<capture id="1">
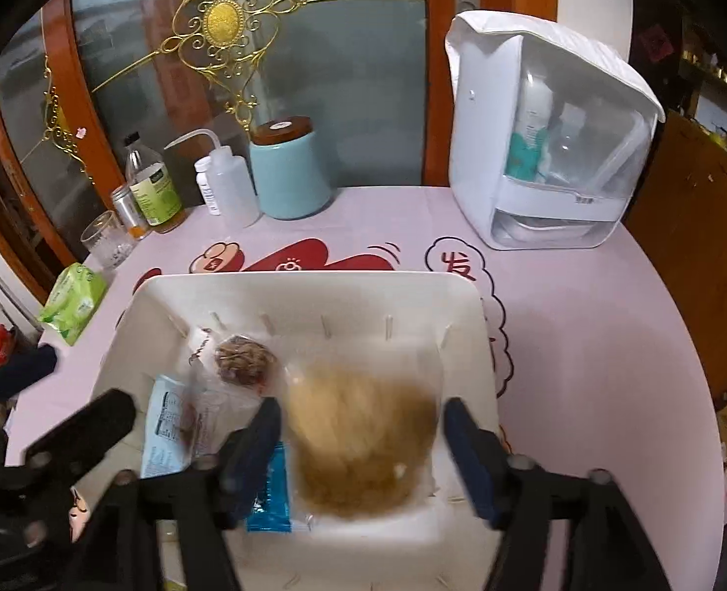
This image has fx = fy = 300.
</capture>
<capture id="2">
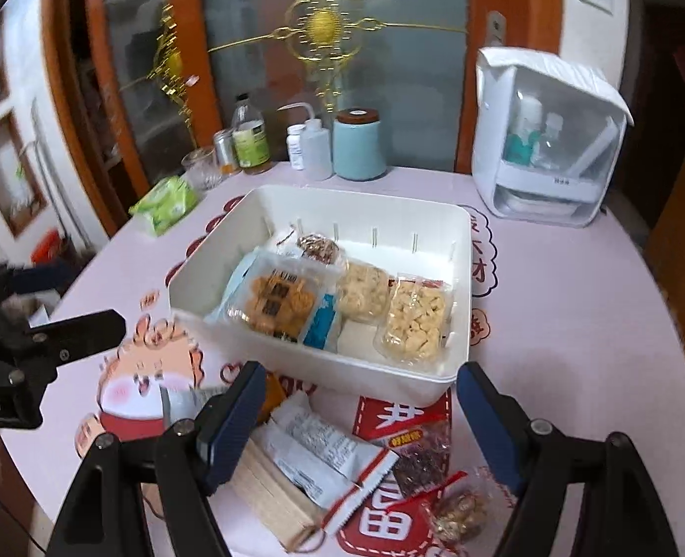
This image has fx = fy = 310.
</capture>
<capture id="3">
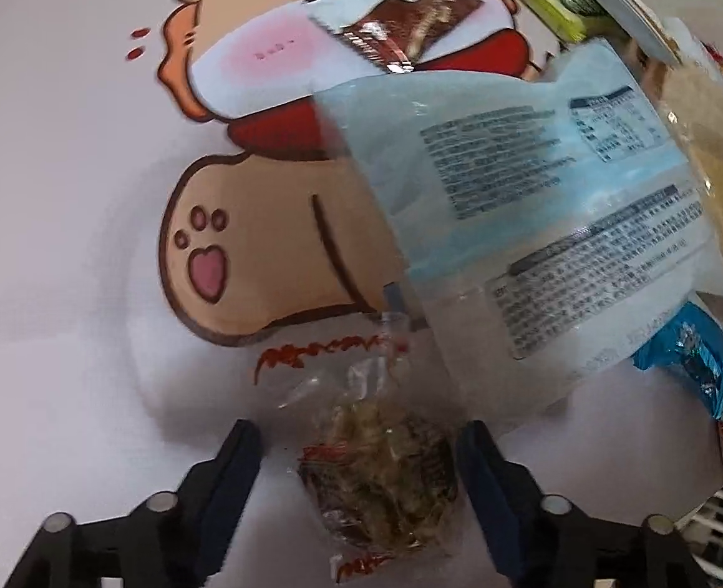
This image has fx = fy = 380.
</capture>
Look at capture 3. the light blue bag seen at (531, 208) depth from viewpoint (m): 0.10
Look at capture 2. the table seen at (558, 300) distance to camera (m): 0.34
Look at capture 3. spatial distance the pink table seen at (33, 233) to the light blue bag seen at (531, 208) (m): 0.18
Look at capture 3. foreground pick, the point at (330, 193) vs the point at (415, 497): point at (415, 497)
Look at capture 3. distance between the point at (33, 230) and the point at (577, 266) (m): 0.20
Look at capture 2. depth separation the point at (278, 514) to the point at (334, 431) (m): 0.05
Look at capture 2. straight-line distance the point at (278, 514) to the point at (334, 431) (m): 0.09
